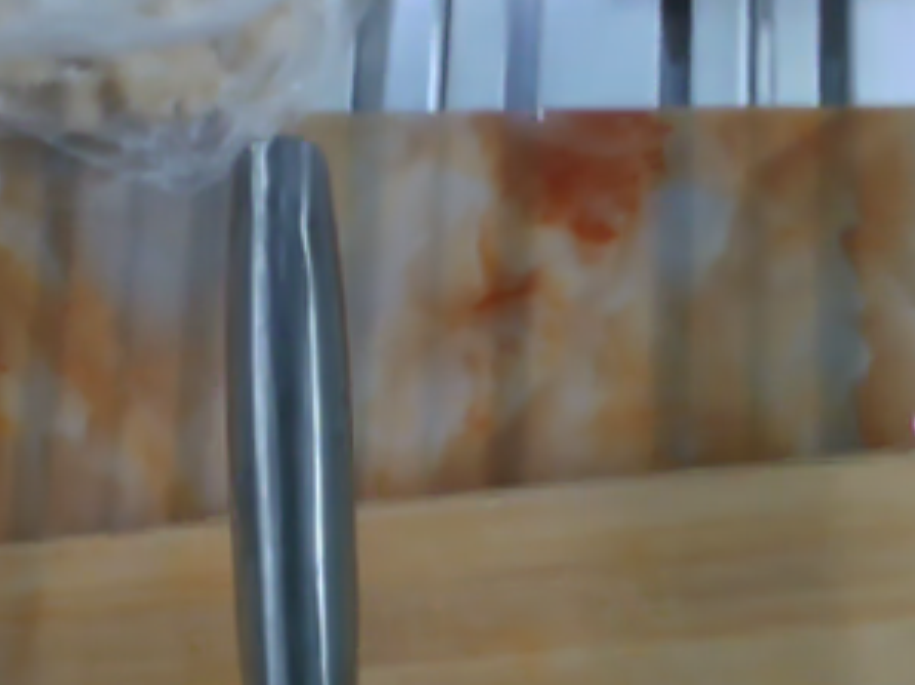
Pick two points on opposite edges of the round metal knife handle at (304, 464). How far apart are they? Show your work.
Real size: about 1.4 cm
Edge pixels: (232, 467), (351, 463)
Size in the image = sqrt((351 - 232)^2 + (467 - 463)^2) = 119 px
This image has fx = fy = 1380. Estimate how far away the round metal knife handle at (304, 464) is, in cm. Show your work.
Depth = focal length * real size / size in the image = 1380 * 1.4 / 119 = 16.2 cm
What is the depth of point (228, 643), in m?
0.33
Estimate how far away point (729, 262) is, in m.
0.35
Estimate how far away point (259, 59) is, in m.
0.35
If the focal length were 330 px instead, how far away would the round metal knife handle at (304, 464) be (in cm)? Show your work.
Depth = focal length * real size / size in the image = 330 * 1.4 / 119 = 3.9 cm
